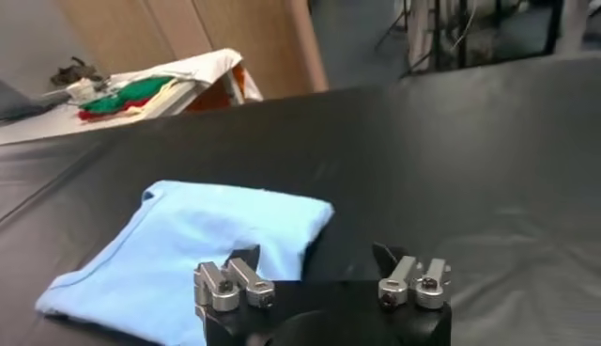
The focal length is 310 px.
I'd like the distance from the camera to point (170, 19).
1.88 meters
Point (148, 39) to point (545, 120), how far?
2.29 meters
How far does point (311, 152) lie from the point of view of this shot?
0.45 meters
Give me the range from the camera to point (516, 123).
0.37 meters
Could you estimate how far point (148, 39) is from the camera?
2.04 meters
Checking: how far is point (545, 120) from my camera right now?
0.36 meters
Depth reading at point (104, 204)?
0.51 meters
